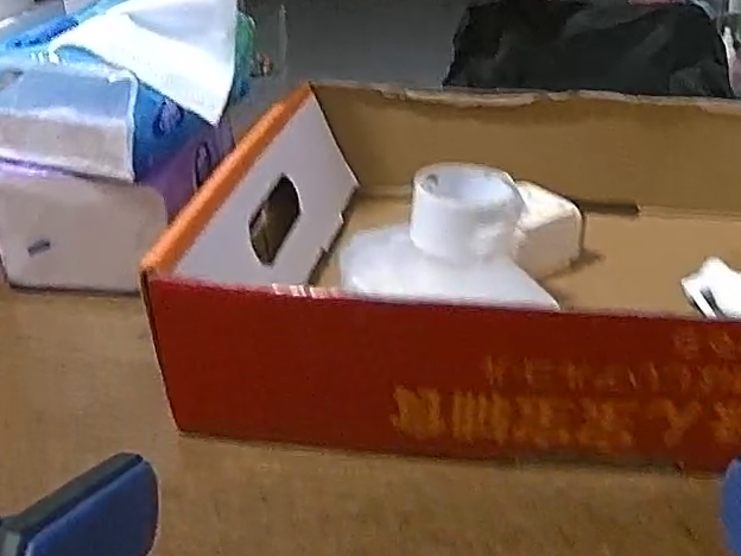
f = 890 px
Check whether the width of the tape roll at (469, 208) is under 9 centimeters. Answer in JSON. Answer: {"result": true}
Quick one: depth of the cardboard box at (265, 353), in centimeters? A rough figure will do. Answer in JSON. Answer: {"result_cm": 30}
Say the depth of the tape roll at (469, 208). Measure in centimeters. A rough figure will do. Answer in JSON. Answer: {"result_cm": 34}
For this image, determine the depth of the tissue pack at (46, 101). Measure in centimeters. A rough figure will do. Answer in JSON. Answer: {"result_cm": 38}
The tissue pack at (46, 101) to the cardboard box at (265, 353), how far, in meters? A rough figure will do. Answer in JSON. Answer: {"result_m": 0.18}
